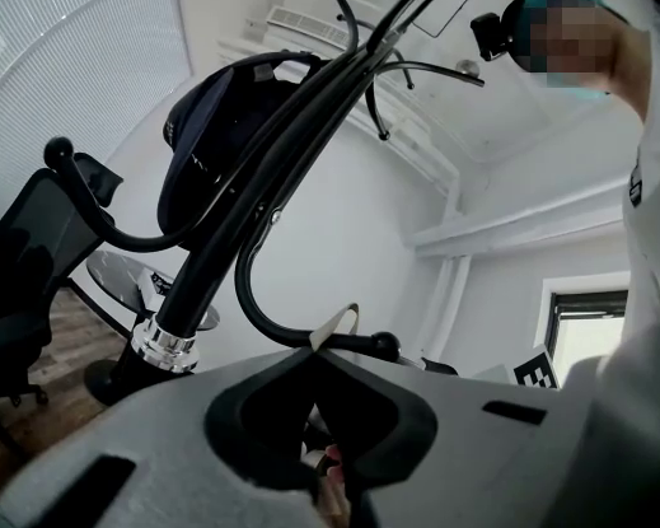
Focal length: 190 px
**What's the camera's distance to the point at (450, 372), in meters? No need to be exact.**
1.02 meters.

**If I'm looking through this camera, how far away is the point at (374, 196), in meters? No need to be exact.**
1.83 meters.

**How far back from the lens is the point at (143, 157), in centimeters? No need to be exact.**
108 centimeters.

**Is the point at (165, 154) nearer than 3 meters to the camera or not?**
Yes.

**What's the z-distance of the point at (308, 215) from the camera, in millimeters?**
1607 millimeters.

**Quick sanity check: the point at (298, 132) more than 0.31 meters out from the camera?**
No.

